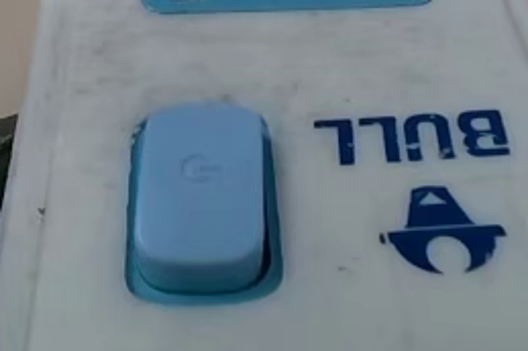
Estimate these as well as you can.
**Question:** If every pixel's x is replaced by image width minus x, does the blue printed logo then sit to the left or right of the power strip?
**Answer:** left

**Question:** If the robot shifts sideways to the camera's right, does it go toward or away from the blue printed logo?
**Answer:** toward

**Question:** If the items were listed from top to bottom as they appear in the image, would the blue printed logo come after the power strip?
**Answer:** yes

